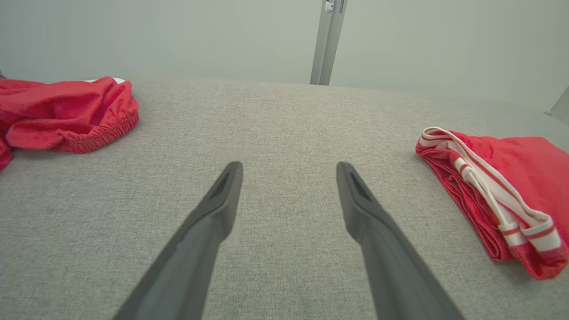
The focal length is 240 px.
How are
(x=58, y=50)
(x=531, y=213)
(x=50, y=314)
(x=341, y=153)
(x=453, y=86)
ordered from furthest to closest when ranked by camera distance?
(x=453, y=86) → (x=58, y=50) → (x=341, y=153) → (x=531, y=213) → (x=50, y=314)

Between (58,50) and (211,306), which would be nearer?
(211,306)

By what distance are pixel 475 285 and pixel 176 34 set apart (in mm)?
742

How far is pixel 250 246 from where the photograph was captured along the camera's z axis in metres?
0.18

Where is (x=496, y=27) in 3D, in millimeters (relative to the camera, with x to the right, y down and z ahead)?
(656, -409, 690)

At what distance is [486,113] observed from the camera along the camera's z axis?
403 mm

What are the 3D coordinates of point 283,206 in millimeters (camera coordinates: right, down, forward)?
(-1, 40, 204)

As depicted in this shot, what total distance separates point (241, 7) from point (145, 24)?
9.65 inches

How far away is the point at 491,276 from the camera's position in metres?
0.18

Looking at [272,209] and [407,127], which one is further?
[407,127]

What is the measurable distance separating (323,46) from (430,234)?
61.4cm

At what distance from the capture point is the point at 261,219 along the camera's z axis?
0.19 metres

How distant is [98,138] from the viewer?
22.6cm

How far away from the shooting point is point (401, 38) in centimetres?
68.7

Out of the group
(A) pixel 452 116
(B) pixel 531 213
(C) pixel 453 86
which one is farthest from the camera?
(C) pixel 453 86

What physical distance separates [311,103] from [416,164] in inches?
6.65

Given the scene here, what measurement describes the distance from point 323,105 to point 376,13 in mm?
469

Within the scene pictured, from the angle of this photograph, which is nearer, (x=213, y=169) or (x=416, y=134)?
(x=213, y=169)

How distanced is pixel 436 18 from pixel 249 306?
0.85 metres

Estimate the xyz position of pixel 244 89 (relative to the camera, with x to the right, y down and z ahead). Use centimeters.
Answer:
(-6.4, -11.5, 38.2)

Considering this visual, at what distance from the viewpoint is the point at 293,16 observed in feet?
2.02

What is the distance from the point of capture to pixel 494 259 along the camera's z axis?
0.612 ft

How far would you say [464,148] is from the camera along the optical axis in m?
0.23
